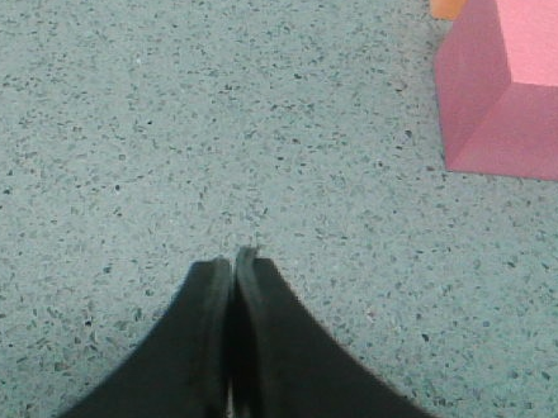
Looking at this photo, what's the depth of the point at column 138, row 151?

24.3 centimeters.

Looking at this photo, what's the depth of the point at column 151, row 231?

22.9 centimeters.

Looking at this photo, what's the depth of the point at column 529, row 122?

22.8 centimeters.

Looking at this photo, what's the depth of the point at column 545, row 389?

22.4 centimeters.

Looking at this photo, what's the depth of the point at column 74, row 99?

25.0 centimeters.

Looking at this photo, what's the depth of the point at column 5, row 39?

25.8 centimeters.

